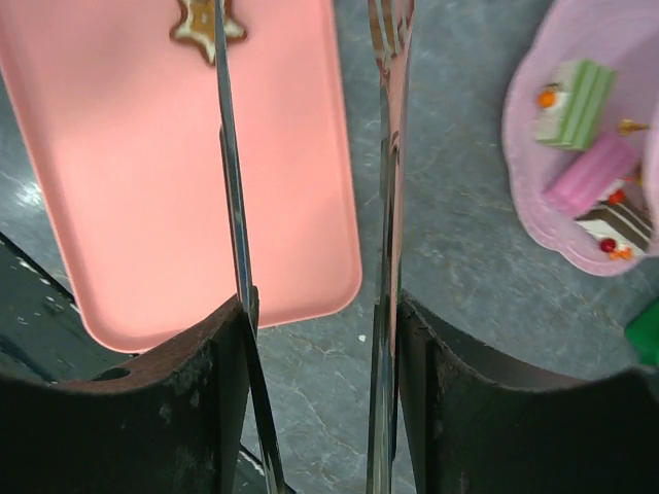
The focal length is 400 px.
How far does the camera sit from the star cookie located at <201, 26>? In camera coordinates, the star cookie located at <201, 26> has a depth of 270 mm.
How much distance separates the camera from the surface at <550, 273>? The image puts the surface at <550, 273> at a depth of 387 mm.
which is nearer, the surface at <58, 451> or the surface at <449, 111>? Measured from the camera, the closer of the surface at <58, 451> and the surface at <449, 111> is the surface at <58, 451>.
